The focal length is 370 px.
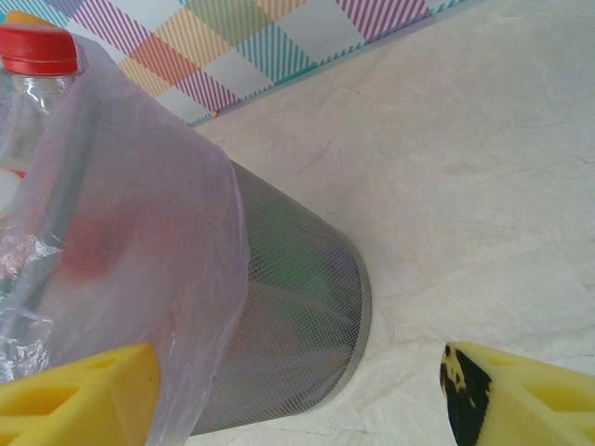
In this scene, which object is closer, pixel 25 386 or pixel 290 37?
pixel 25 386

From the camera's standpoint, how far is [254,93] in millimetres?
638

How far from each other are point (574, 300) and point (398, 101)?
255 mm

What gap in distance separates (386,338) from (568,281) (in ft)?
0.48

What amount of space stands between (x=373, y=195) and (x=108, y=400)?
13.55 inches

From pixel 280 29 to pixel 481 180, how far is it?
1.122 ft

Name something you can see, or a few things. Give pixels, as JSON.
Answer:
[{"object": "bag", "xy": [140, 233]}, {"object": "mesh wall", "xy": [297, 308]}]

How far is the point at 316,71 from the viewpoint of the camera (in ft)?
1.74

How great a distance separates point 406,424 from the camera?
29.3cm

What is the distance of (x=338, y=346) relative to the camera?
0.30 m

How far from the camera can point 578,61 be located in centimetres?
29.2

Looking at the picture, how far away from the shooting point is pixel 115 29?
0.55m

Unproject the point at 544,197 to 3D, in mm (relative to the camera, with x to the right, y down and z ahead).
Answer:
(193, -21, 278)

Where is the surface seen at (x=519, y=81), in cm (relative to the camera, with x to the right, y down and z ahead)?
(19.9, -12.6, 31.9)

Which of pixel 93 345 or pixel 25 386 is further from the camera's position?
pixel 93 345

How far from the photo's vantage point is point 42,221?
0.457 ft

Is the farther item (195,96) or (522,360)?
(195,96)

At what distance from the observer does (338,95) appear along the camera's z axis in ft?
1.55
